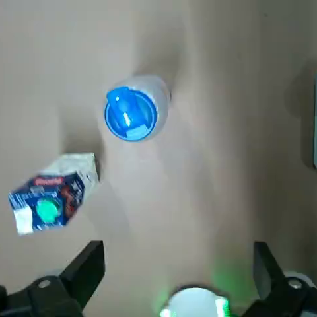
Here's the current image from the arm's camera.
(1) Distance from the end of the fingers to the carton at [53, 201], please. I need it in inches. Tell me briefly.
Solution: Distance is 12.6 inches.
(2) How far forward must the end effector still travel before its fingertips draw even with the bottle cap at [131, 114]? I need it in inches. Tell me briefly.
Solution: Estimated 6.2 inches.
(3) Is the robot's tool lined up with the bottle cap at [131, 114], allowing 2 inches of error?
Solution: no
